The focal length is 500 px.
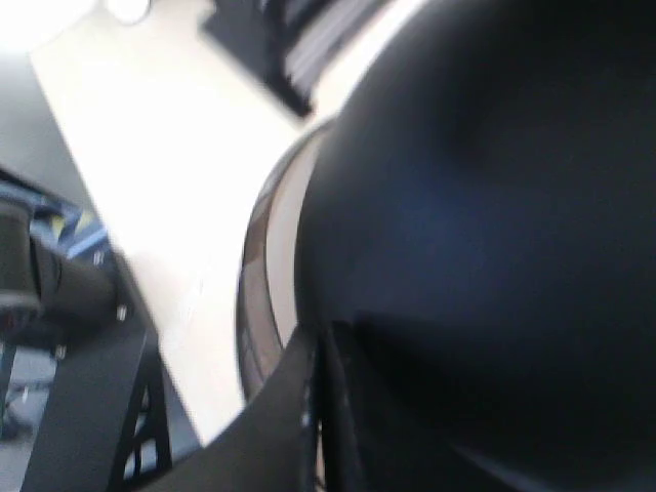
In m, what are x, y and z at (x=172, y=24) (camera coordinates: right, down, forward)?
(-0.212, -0.273, 0.700)

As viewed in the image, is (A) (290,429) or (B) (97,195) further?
(B) (97,195)

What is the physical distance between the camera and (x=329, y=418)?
91 millimetres

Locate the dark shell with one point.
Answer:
(492, 185)

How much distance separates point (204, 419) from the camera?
478mm

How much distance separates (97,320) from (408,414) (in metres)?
0.491

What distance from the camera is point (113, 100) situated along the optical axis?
66.5 centimetres

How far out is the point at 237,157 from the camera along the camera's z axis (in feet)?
1.915

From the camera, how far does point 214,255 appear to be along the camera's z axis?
21.19 inches

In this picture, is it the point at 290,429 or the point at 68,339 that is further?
the point at 68,339

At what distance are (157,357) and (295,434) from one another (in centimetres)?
47.1

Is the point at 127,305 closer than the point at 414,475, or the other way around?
the point at 414,475

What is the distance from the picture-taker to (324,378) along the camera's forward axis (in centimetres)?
9.7

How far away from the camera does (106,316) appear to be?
51.1 cm

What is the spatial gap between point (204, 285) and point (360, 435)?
47.5 cm

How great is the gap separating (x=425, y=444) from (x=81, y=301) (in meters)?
0.487

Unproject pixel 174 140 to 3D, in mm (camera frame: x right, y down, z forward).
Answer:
(-184, -99, 615)

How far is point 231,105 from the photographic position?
24.29 inches
